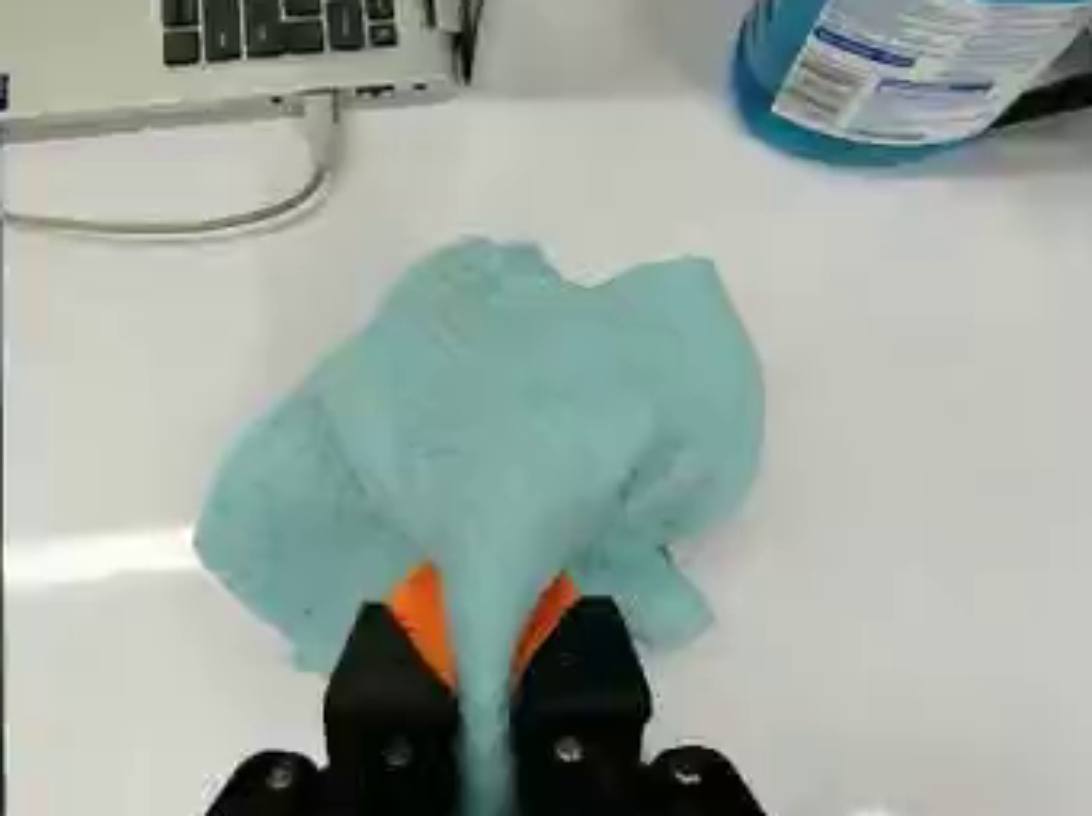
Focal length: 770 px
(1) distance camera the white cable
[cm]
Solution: about 32.4 centimeters
